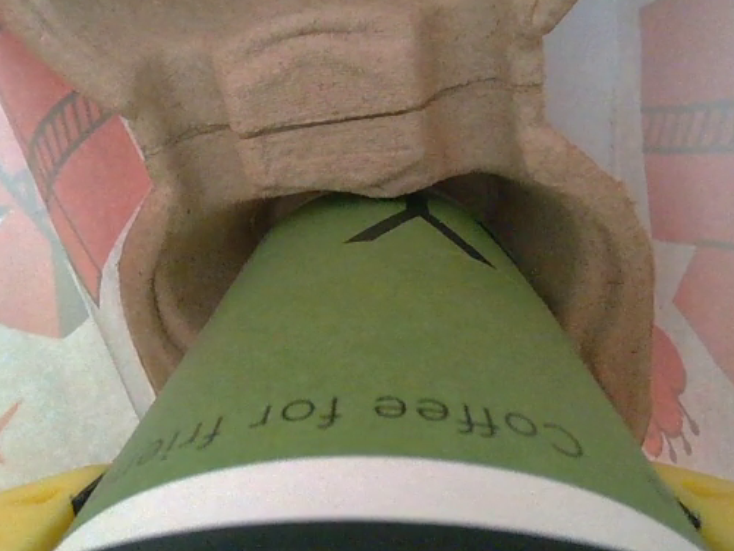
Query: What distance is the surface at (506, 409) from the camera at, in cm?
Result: approx. 6.2 centimeters
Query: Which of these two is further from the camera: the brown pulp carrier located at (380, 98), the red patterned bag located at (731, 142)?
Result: the red patterned bag
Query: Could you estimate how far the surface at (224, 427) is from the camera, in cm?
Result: approx. 6.1 centimeters
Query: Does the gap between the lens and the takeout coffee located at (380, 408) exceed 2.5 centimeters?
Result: yes
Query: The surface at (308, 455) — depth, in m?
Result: approx. 0.055 meters
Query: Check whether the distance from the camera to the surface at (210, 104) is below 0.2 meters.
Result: yes
